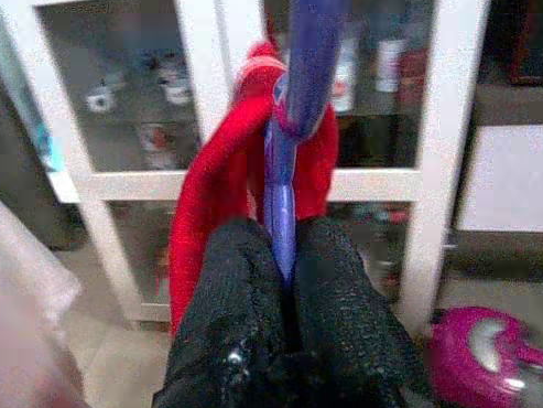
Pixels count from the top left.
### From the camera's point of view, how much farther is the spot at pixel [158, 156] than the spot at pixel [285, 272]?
Roughly 851 mm farther from the camera.

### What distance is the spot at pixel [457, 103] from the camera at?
670 mm.

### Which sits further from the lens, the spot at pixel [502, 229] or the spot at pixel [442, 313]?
That would be the spot at pixel [442, 313].

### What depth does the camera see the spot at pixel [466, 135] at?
Its depth is about 732 mm.

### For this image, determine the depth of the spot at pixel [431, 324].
That's 928 mm.

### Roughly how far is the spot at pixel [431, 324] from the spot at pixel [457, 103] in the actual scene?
I get 474 mm.

